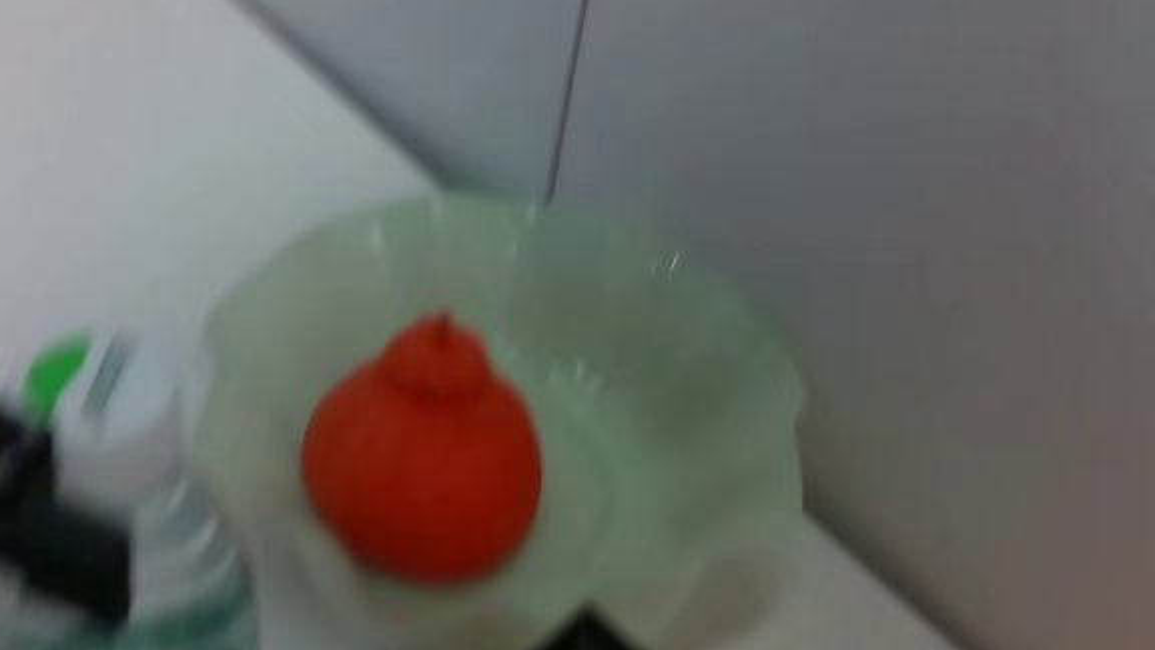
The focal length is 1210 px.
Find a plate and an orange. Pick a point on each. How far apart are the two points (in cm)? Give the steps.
Plate: pixel (714, 382), depth: about 47.8 cm
Orange: pixel (422, 448), depth: about 40.3 cm
Difference in the image plane: about 11.1 cm
Depth difference = 47.8 - 40.3 = 7.5 cm
Straight-line distance = sqrt(difference in the image plane^2 + depth difference^2) = sqrt(11.1^2 + 7.5^2) = 13.4 cm
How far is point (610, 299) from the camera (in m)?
0.511
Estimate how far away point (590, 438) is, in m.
0.491
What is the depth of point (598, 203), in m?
0.551
